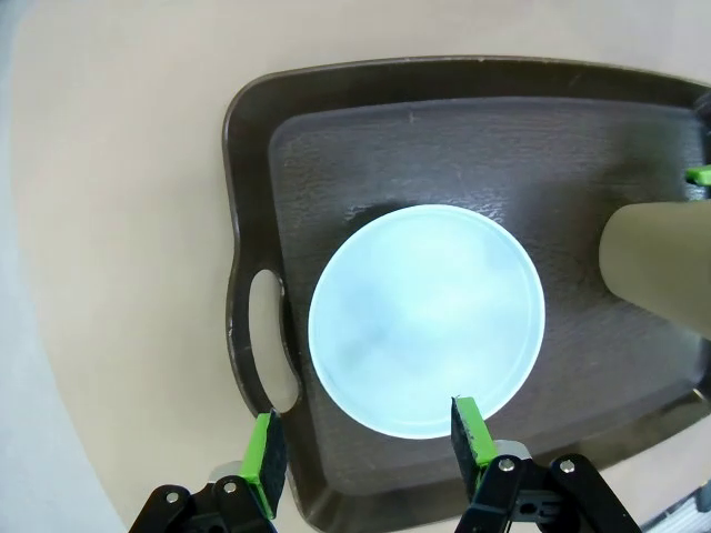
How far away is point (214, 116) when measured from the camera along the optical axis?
0.214 meters

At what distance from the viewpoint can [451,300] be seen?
0.695 feet

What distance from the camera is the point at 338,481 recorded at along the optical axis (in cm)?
25.3

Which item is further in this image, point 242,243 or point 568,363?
point 568,363

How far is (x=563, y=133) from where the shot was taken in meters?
0.224

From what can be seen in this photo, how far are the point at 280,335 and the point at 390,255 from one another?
81mm

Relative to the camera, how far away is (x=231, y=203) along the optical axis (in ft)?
0.652

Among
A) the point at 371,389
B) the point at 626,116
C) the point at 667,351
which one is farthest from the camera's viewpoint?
the point at 667,351

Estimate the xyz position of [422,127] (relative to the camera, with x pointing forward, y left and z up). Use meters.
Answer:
(0.219, -0.039, 0.084)

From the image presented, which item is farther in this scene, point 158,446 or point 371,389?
point 158,446

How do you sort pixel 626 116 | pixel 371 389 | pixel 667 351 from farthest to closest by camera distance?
1. pixel 667 351
2. pixel 626 116
3. pixel 371 389

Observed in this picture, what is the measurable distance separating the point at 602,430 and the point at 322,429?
0.725 ft

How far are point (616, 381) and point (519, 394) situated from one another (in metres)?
0.088

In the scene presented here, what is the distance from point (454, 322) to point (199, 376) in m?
0.160

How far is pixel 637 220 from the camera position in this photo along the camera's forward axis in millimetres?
200

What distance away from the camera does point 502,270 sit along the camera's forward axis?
189mm

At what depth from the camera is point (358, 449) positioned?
0.817ft

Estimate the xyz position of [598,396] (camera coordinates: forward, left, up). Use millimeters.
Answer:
(257, -185, -93)

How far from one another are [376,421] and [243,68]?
0.684ft

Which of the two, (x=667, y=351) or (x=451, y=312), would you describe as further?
(x=667, y=351)

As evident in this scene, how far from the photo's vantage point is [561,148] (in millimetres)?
226

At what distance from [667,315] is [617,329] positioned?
74 mm

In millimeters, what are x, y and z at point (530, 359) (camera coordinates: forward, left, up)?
(186, -88, -43)
